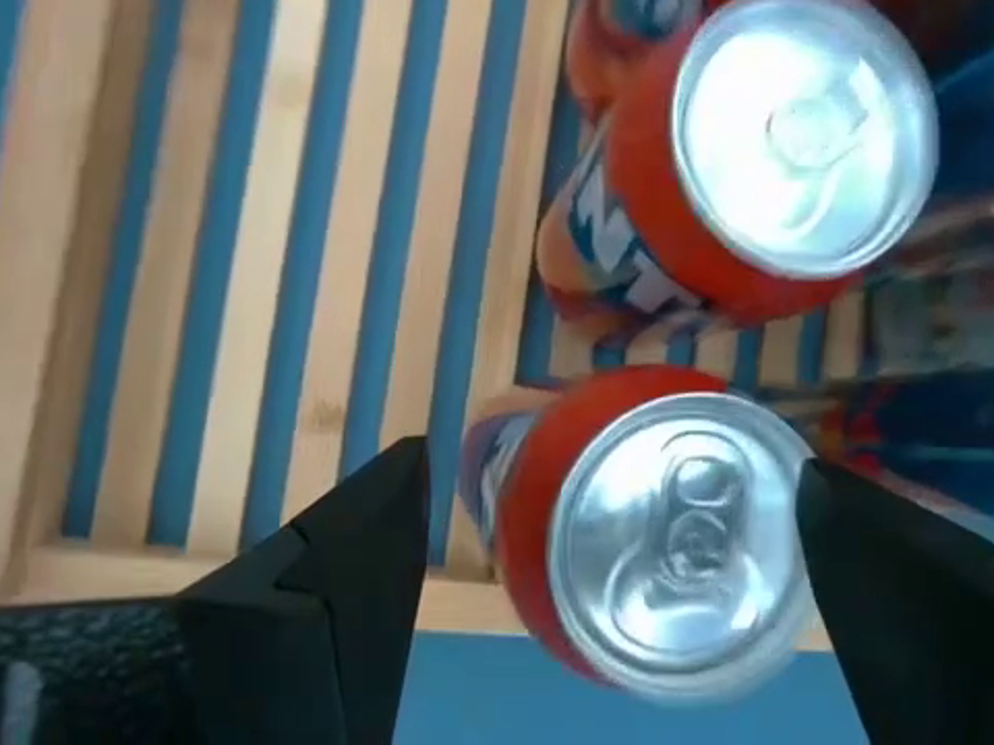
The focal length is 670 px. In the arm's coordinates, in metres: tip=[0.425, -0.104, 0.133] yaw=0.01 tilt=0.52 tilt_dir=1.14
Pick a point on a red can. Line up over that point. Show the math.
Red can: at (669, 532)
Where the gripper would land: (633, 487)
Gap right in the image ≈ 0.005 m
Gap up in the image ≈ -0.007 m
Image right, in the arm's axes = (cos(yaw), sin(yaw)) = (cos(0.01), sin(0.01)) = (1.000, 0.010)
Image up, in the arm's axes = (-sin(yaw), cos(yaw)) = (-0.010, 1.000)
Move = gap right · image right + gap up · image up = 0.005 · (1.000, 0.010) + (-0.007) · (-0.010, 1.000) = (0.005, -0.007) m
Goal = tip + move = (0.425, -0.104) + (0.005, -0.007) = (0.430, -0.111) m
Distance to move = √(0.005² + (-0.007)²) = 0.009 m
Lined up already (within 0.02 m)? 0.009 < 0.02, so yes
